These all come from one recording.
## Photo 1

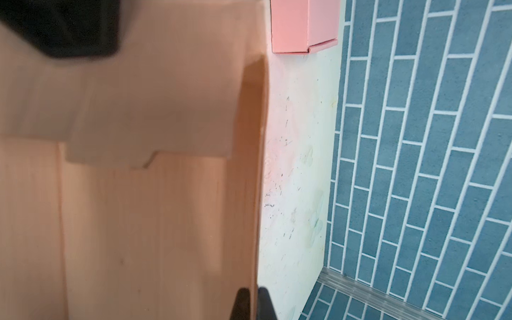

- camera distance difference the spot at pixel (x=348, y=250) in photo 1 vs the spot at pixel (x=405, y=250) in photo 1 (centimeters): 9.3
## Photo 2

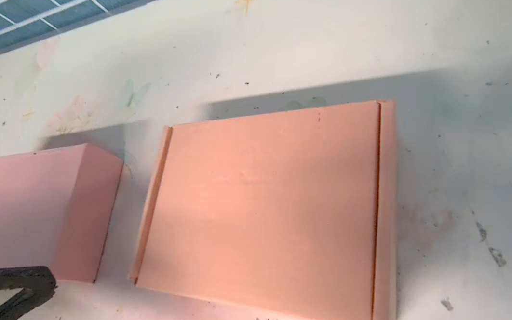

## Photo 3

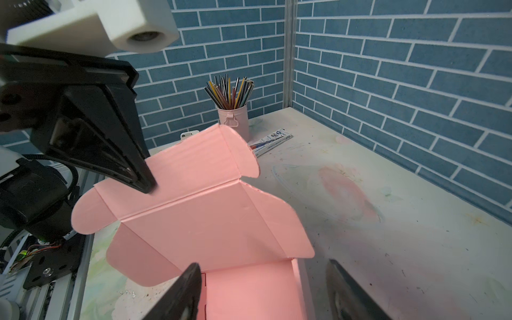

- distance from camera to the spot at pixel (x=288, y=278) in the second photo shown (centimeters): 16.0
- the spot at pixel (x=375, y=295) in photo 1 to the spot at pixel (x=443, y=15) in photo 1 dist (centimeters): 64.6
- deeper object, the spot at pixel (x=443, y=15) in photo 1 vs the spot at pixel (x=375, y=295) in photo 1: spot at pixel (x=375, y=295) in photo 1
